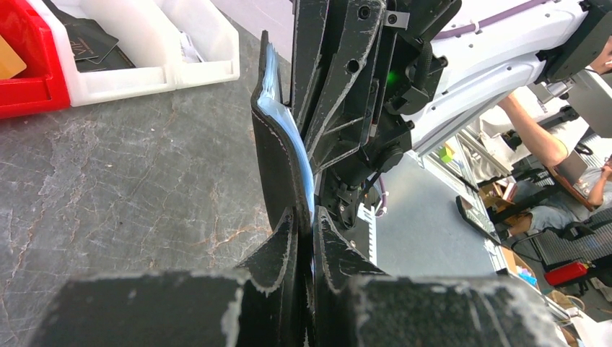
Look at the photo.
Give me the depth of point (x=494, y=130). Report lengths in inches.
54.1
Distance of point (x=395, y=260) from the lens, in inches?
19.8
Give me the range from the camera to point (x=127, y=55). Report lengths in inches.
15.2
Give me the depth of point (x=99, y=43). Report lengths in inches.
13.9
